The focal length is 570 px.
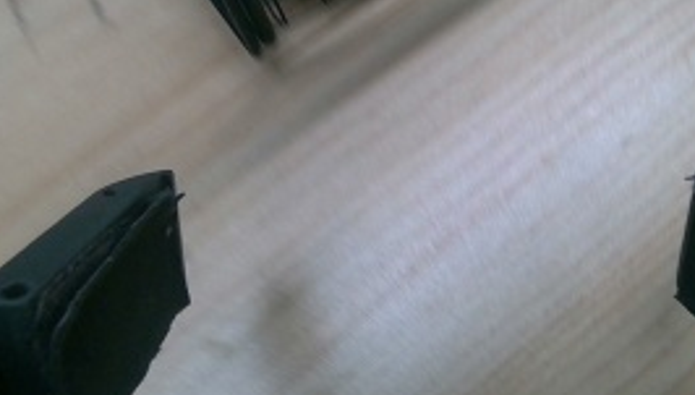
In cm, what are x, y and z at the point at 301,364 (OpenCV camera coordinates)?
(-1.0, 3.6, 12.6)

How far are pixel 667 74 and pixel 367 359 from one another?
0.097 metres

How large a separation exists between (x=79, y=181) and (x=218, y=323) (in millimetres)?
54

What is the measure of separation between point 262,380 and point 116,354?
5.6 centimetres

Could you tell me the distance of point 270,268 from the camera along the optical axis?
0.134 meters

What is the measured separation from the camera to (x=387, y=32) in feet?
0.484

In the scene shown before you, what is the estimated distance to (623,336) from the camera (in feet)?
0.382

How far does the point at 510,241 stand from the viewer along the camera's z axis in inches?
4.96

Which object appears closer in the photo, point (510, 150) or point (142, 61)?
point (510, 150)

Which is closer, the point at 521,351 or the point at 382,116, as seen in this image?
the point at 521,351

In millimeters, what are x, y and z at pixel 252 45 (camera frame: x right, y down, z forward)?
(-24, -38, 142)

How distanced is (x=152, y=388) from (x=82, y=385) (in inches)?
2.62

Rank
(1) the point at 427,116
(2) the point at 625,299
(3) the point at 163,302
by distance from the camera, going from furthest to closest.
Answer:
(1) the point at 427,116 → (2) the point at 625,299 → (3) the point at 163,302

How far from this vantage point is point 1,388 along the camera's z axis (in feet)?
0.205

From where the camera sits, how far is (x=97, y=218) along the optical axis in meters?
0.077

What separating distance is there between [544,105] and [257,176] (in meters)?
0.072

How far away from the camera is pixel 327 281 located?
0.130 metres

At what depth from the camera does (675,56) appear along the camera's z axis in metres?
0.132

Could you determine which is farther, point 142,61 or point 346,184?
point 142,61

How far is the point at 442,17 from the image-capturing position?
146 millimetres

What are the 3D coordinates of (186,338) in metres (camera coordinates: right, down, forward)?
(-0.036, 0.032, 0.132)

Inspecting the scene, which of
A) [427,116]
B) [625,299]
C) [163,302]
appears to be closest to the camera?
[163,302]

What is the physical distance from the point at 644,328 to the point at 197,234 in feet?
0.334
